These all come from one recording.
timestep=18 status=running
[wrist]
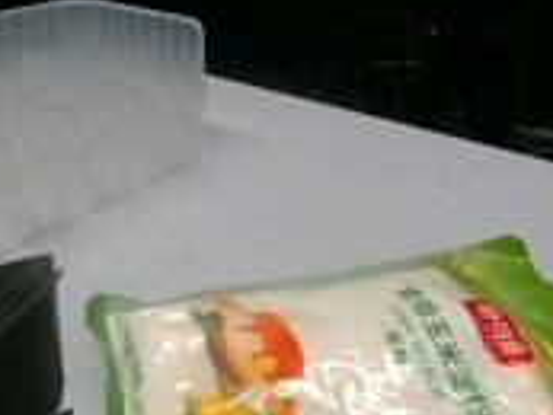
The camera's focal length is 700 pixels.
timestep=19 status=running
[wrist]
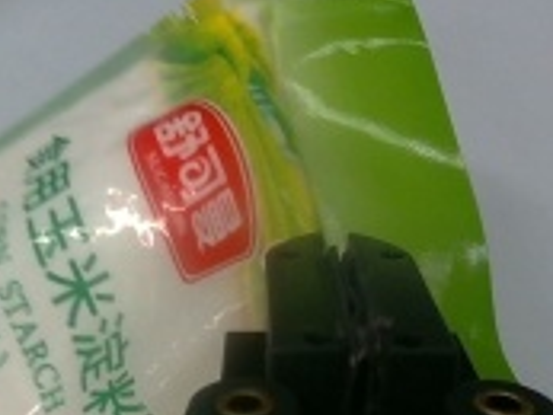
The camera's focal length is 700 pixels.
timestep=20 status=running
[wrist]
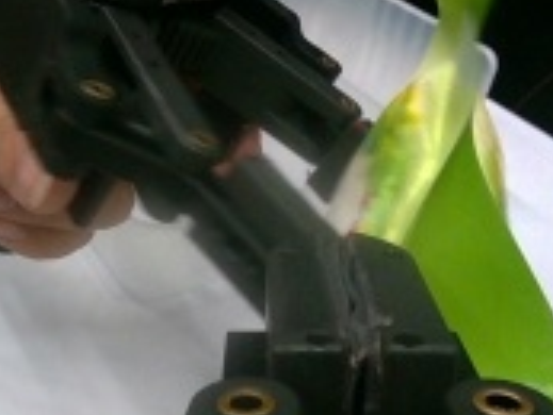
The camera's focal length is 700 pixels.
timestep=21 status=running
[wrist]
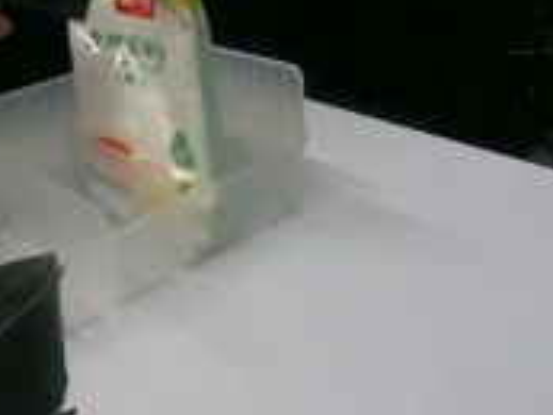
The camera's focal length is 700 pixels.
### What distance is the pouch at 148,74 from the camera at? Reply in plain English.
Close to 43.4 centimeters.

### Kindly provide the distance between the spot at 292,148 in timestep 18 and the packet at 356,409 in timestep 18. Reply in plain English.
It comes to 30.3 centimeters.

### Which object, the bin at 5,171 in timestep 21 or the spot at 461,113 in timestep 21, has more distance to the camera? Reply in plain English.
The more distant is the spot at 461,113 in timestep 21.

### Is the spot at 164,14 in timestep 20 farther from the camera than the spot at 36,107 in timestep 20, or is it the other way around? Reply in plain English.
It would be the spot at 164,14 in timestep 20.

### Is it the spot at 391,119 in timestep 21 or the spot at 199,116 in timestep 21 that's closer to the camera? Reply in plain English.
That would be the spot at 199,116 in timestep 21.

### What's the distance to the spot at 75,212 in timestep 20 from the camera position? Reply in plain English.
About 19.0 centimeters.

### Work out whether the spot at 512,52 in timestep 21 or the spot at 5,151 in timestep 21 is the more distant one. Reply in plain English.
The spot at 512,52 in timestep 21 sits farther back.

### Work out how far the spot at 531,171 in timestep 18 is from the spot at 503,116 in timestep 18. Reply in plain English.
It's about 142.5 centimeters.

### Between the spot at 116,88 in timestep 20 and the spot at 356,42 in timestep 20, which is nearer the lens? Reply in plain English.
Looks like the spot at 116,88 in timestep 20.

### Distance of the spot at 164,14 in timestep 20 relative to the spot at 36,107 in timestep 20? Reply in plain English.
roughly 5.2 centimeters

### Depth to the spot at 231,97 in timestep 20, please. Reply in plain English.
Maybe 20.0 centimeters.

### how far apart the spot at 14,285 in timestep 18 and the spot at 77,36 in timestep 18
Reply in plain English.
Around 48.2 centimeters, point to point.

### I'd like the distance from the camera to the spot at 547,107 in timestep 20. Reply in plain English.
Looks like 164.0 centimeters.

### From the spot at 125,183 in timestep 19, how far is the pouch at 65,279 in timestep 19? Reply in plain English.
Straight line: 2.3 centimeters.

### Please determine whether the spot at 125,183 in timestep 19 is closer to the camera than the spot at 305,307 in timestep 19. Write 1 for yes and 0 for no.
0

